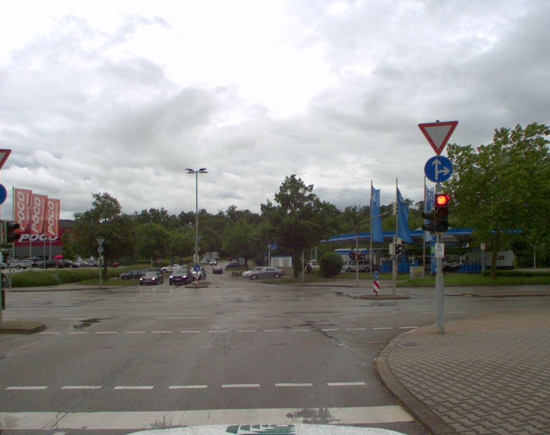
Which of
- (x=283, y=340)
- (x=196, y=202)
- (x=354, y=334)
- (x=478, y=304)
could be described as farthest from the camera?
(x=196, y=202)

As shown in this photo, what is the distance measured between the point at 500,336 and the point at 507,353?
5.99 feet

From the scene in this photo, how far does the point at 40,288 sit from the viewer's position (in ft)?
117

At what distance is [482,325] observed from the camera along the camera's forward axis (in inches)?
396

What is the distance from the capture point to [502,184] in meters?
33.6

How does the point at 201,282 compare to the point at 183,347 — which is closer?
the point at 183,347

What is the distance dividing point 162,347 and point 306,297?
14.4 m

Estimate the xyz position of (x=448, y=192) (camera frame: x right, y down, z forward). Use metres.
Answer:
(14.29, -1.92, 36.16)

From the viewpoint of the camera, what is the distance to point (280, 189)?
1845 inches

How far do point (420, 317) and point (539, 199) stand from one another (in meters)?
23.5

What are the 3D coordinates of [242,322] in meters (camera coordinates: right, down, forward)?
(-1.00, 3.05, 12.00)

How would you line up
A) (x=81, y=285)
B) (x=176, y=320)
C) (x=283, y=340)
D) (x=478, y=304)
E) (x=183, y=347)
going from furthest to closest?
(x=81, y=285)
(x=478, y=304)
(x=176, y=320)
(x=283, y=340)
(x=183, y=347)

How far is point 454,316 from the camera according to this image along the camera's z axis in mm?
12939

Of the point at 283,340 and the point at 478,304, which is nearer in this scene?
the point at 283,340

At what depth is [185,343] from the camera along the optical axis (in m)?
8.35

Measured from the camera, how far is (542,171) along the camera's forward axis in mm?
32537

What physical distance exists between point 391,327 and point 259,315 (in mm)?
4656

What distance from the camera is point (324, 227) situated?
145 ft

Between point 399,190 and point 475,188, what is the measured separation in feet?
34.1

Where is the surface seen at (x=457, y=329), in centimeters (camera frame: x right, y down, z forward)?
(414, 254, 959)

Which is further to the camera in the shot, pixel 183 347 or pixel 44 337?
pixel 44 337

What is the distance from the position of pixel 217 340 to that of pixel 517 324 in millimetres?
7107

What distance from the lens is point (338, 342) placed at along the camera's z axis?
8668 mm
